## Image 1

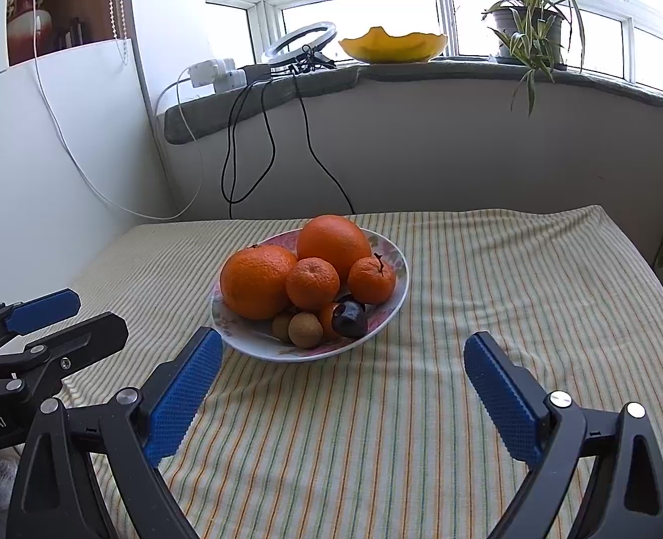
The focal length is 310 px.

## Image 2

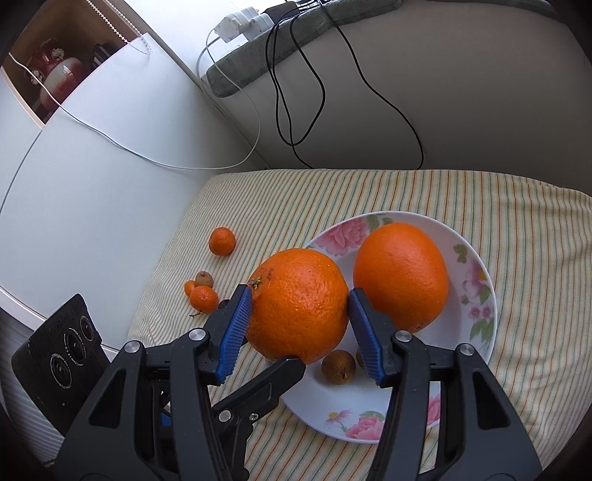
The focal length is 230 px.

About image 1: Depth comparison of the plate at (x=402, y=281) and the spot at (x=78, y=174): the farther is the spot at (x=78, y=174).
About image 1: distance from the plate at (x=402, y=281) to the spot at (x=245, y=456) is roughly 0.178 meters
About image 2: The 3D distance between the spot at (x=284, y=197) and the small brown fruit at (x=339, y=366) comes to 0.220 meters.
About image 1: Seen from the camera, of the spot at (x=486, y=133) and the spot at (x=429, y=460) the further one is the spot at (x=486, y=133).
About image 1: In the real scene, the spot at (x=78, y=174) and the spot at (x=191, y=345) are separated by 0.533 meters, point to point.
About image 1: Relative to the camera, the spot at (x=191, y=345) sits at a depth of 0.097 meters.
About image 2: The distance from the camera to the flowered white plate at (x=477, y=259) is 0.118 meters.
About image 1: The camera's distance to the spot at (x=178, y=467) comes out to 0.167 meters.
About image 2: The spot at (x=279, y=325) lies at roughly 0.102 meters from the camera.
